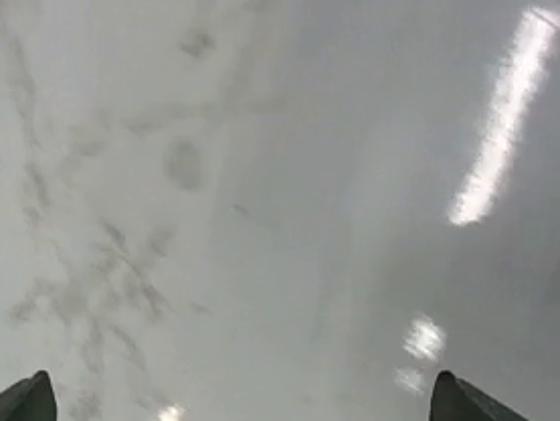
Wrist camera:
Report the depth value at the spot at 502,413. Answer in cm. 12.0 centimeters
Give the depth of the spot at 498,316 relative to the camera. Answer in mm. 163 millimeters
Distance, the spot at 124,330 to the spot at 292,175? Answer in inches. 3.0 inches
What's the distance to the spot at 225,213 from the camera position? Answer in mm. 199 millimeters
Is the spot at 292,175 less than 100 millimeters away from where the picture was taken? no
